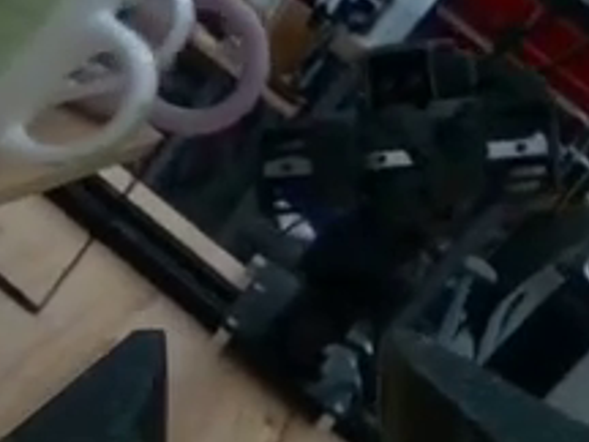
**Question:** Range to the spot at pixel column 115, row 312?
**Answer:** 0.656 m.

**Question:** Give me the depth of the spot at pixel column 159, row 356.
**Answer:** 0.096 m.

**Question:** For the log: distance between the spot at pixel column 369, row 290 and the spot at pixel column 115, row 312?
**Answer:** 0.203 m.

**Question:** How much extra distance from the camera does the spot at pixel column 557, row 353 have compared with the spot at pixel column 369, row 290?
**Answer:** 1.192 m.

